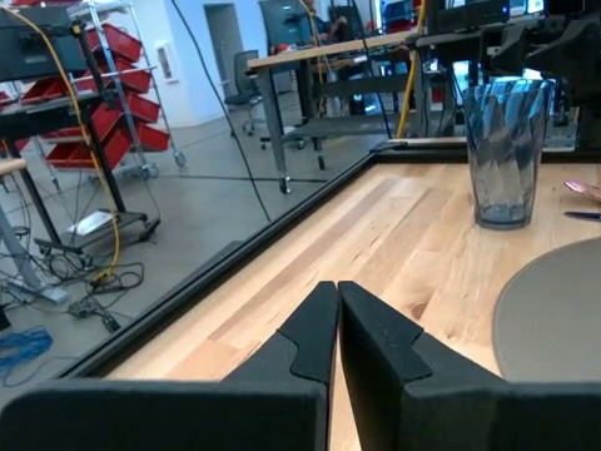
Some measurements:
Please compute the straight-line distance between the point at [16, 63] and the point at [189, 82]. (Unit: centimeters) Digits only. 335
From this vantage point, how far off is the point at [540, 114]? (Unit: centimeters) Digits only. 42
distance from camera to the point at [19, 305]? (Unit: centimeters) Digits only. 229
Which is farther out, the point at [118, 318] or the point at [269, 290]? point at [118, 318]
